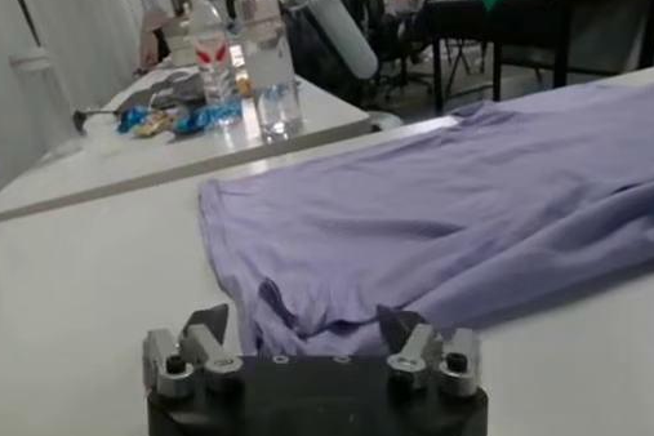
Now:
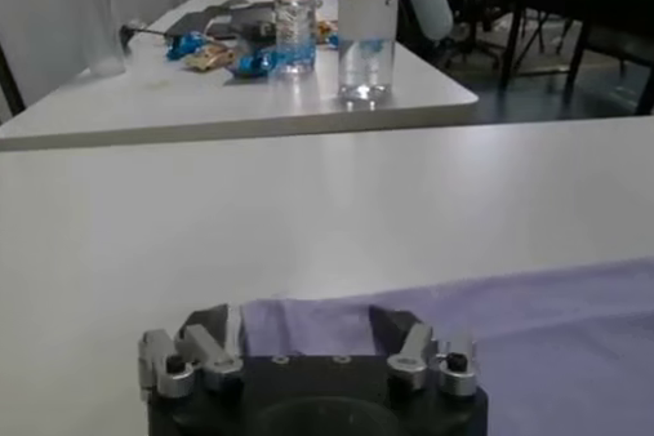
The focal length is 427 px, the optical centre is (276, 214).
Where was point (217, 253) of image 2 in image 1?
[162, 258]
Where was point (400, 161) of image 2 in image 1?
[305, 171]
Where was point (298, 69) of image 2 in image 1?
[229, 120]
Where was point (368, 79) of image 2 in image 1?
[280, 116]
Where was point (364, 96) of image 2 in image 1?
[280, 130]
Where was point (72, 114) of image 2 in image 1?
[39, 188]
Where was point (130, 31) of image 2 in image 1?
[84, 115]
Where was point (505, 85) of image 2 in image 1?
[440, 107]
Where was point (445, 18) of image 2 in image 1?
[370, 58]
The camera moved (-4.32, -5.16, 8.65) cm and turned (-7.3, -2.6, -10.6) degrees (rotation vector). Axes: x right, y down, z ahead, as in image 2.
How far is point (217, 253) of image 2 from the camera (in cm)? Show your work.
Match in image 1: (162, 258)
Lens distortion: small
Without the rotation = (162, 258) rotated by (7.3, 2.6, 10.6) degrees = (182, 184)
Shift in y = 184 - 253 = -69 px
Pixels from centre = 184 - 214 = -30 px
Depth = (focal length * move down - pixels from centre * move ahead) / shift = (427 * (-5.16) - (-30) * 8.65) / (-69) = (-2203.32 - (-259.5)) / (-69) = -1943.82 / (-69) = 28.2 cm
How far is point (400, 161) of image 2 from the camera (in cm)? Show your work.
Match in image 1: (305, 171)
Lens distortion: small
Without the rotation = (305, 171) rotated by (7.3, 2.6, 10.6) degrees = (338, 123)
Shift in x = 338 - 400 = -62 px
Pixels from centre = 338 - 276 = 62 px
Depth = (focal length * move right - pixels from centre * move ahead) / shift = (427 * (-4.32) - 62 * 8.65) / (-62) = (-1844.64 - 536.3) / (-62) = -2380.94 / (-62) = 38.4 cm
